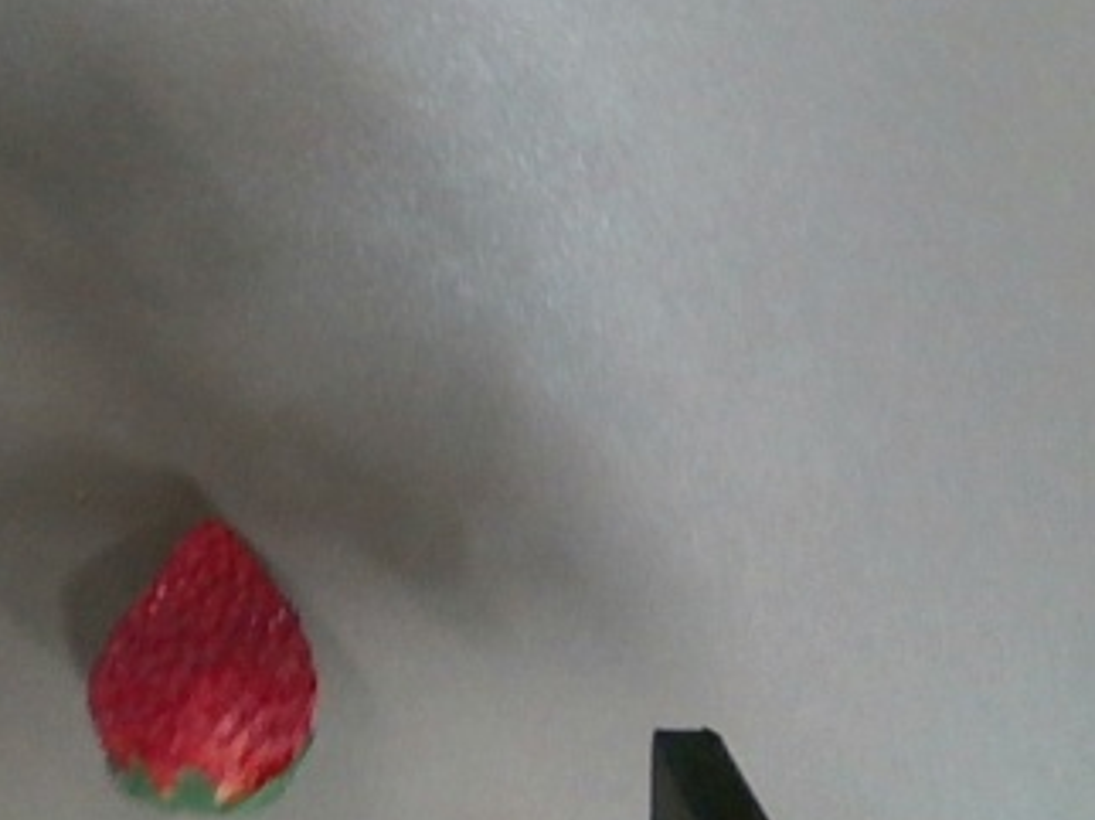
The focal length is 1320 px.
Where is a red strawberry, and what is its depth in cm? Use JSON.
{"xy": [205, 668], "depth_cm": 17.5}
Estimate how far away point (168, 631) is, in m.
0.18
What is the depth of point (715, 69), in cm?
17.8
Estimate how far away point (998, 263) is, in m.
0.19
